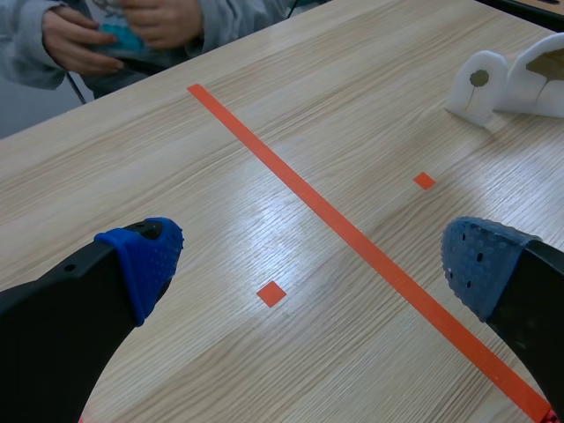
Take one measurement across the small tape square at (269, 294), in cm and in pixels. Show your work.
Real span ≈ 1.9 cm
Endpoints: (263, 301), (278, 286)
Span in the image = √((278 - 263)² + (301 - 286)²) = 21 px
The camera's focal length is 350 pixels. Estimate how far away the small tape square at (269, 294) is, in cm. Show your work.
Distance from the camera = focal length · real span / span in the image = 350 · 1.9 / 21 = 31.7 cm
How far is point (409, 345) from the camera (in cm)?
28.8
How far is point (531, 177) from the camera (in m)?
0.387
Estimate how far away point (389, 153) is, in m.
0.414
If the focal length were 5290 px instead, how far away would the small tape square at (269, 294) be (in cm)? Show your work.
Distance from the camera = focal length · real span / span in the image = 5290 · 1.9 / 21 = 478.6 cm
